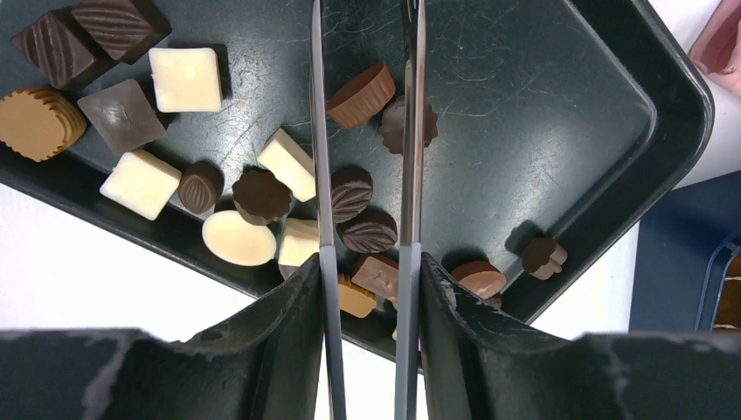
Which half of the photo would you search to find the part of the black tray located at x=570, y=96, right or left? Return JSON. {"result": "right"}
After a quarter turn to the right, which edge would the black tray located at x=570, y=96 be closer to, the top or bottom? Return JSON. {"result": "bottom"}
